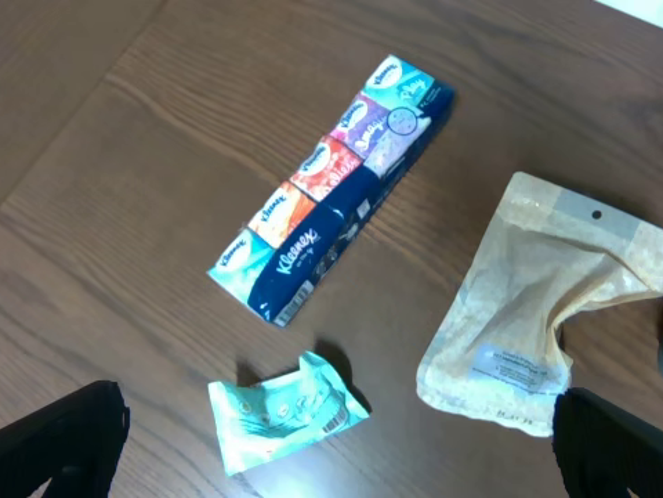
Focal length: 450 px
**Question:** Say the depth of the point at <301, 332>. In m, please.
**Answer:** 0.421

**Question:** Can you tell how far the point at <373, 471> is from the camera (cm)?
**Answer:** 38.4

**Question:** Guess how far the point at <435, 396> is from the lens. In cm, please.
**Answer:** 38.0

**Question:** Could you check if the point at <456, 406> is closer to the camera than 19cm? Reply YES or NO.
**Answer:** NO

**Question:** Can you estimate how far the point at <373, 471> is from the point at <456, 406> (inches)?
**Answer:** 3.6

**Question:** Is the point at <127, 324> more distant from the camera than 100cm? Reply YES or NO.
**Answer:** NO

